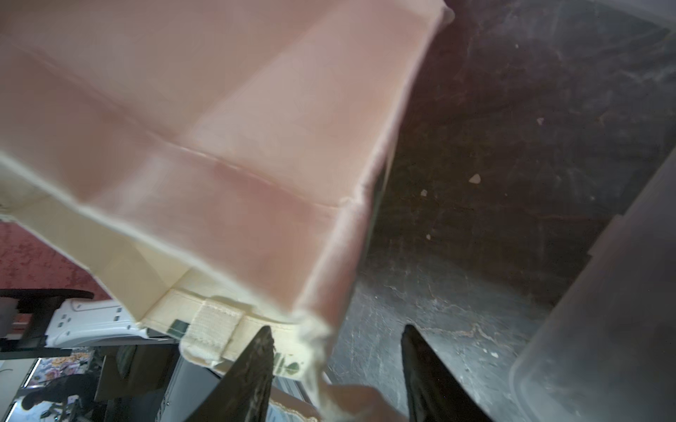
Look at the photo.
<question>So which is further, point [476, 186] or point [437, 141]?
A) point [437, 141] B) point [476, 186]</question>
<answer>A</answer>
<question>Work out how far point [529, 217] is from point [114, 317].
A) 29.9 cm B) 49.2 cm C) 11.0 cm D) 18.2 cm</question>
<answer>B</answer>
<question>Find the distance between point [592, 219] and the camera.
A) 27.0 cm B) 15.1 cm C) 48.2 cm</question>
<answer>B</answer>
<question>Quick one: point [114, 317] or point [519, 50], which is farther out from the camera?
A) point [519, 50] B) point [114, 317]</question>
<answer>B</answer>
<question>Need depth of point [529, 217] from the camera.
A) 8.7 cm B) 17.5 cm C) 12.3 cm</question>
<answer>B</answer>
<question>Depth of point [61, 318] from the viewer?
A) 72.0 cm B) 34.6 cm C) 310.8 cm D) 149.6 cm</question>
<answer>B</answer>
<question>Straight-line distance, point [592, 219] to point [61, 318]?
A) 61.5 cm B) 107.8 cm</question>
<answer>A</answer>
